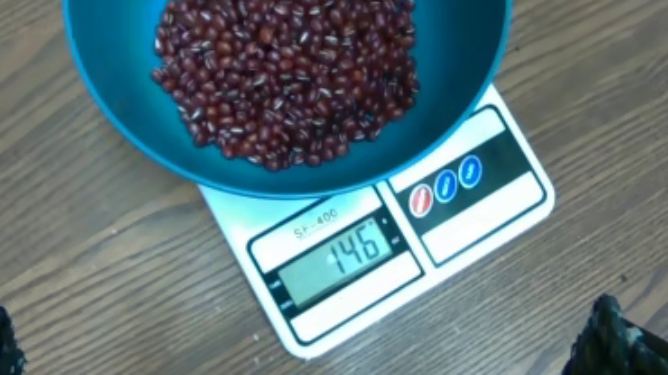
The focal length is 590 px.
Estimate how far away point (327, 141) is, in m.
0.263
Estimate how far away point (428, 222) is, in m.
0.283
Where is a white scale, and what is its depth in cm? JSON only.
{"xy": [342, 255], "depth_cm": 27.8}
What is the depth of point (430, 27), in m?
0.274
